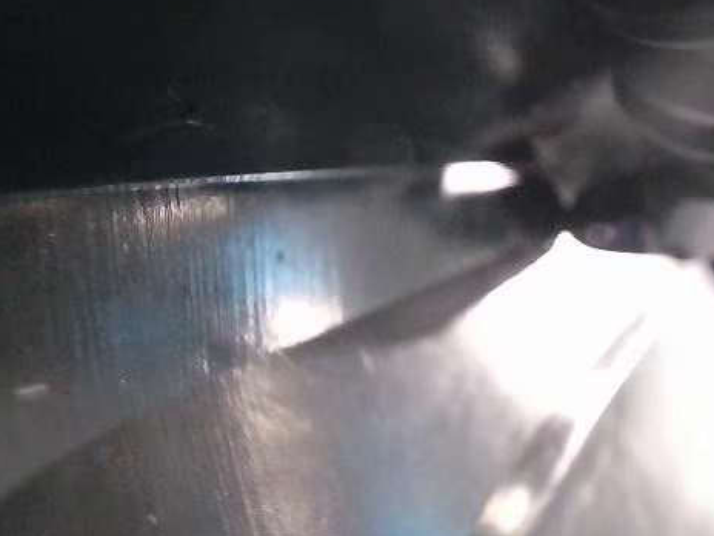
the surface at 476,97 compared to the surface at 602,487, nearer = surface at 602,487
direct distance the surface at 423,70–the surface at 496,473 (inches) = 3.3
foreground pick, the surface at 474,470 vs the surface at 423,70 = surface at 474,470
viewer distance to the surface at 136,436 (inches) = 2.7
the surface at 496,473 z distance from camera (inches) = 2.9
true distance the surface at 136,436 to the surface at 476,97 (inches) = 3.9
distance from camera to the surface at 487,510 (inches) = 2.7
